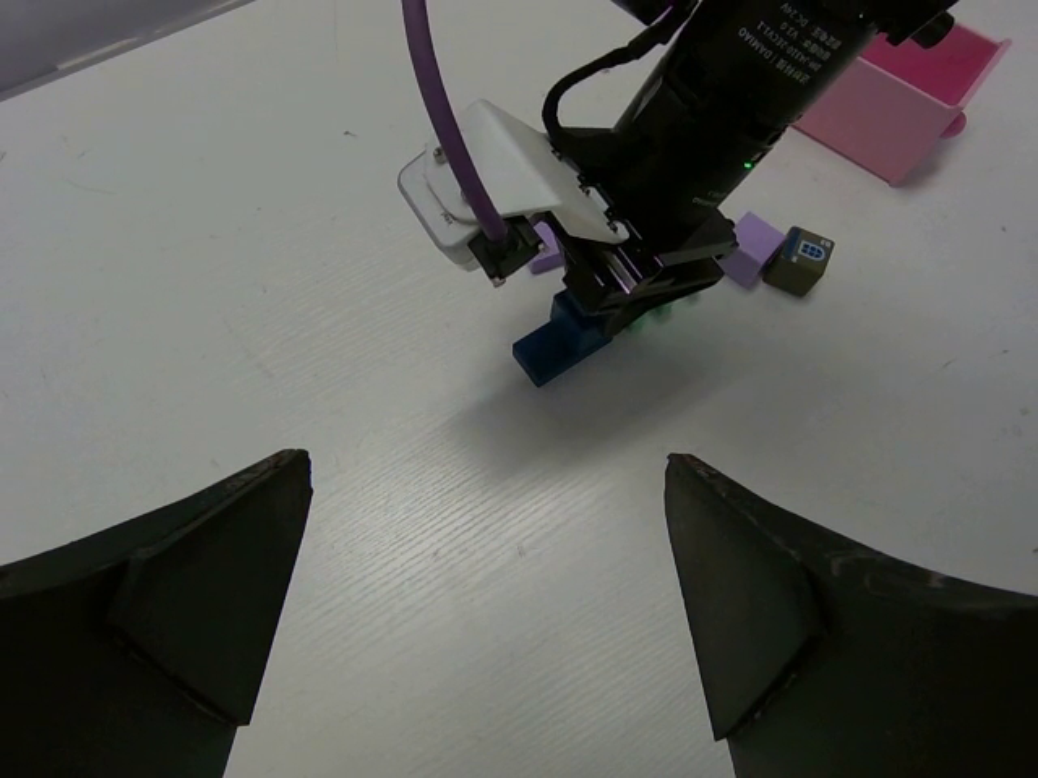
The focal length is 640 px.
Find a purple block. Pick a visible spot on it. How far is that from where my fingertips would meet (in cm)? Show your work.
Where the fingertips would meet: at (483, 466), depth ≈ 14.9 cm
Purple block: at (758, 239), depth ≈ 40.9 cm
Forward = object depth - fingertip depth = 40.9 - 14.9 = 26.0 cm
Right of the fingertips ≈ 16.7 cm
Down from the fingertips ≈ -11.7 cm
Distance = √(forward² + right² + down²) = √(26.0² + 16.7² + (-11.7)²) = 33.0 cm
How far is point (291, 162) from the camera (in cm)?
46.4
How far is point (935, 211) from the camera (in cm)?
45.4
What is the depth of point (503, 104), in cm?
48.6
